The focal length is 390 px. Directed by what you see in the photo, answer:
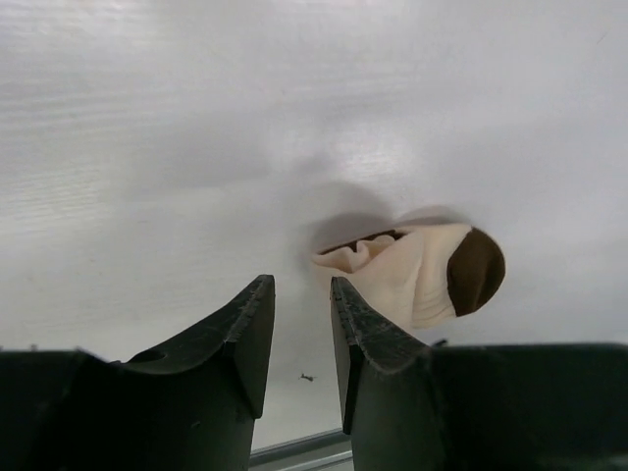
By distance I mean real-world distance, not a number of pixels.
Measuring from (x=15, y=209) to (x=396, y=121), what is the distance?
0.188 meters

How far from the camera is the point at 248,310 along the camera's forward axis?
4.15 inches

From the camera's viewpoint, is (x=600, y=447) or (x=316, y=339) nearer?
(x=600, y=447)

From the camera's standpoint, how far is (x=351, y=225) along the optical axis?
22.5 centimetres

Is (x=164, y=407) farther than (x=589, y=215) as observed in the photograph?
No

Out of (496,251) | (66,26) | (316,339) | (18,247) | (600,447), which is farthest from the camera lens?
(316,339)

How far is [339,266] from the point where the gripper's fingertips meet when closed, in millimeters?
67

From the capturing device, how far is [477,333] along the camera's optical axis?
307 millimetres

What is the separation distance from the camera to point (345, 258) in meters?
0.213

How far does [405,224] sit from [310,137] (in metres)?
0.083

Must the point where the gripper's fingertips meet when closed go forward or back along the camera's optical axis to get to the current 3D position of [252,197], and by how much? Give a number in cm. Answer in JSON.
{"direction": "forward", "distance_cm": 5.1}

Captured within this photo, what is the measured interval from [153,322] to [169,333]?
0.040 ft

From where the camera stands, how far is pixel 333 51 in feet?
0.573

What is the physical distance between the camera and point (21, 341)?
0.206m

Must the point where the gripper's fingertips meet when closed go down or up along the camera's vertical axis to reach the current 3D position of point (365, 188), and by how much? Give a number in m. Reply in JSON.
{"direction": "up", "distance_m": 0.045}

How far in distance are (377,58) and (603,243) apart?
240mm

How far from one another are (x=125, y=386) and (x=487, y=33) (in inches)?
8.51

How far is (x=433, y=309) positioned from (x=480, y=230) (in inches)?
2.31

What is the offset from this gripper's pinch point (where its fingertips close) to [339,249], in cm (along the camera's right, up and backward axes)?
(1.8, 1.1, -6.8)

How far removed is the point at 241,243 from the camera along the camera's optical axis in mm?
212

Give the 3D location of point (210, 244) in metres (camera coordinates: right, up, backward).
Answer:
(-0.057, -0.002, -0.207)

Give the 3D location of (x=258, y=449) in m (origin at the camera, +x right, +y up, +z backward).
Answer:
(-0.047, -0.170, -0.310)

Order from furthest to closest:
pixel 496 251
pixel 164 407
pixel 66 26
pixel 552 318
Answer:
pixel 552 318 → pixel 496 251 → pixel 66 26 → pixel 164 407

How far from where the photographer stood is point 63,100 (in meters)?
0.157

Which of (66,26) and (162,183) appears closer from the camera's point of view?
(66,26)

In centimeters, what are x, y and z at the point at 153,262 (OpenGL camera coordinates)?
(-8.7, -1.1, -20.4)

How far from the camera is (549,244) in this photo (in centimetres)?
27.8
